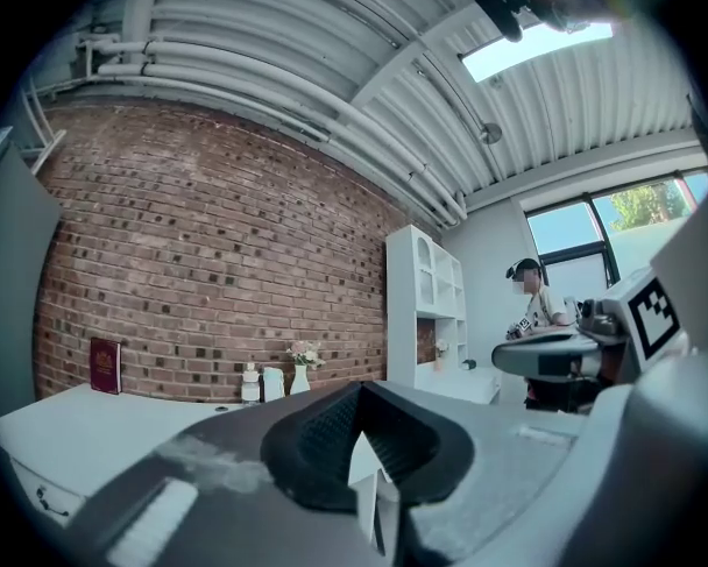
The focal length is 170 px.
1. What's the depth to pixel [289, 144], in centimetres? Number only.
110
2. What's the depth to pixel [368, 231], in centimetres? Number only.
140
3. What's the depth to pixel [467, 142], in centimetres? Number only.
130
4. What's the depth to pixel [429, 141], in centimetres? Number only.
138
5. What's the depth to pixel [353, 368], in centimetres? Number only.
105
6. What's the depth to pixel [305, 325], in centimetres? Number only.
93
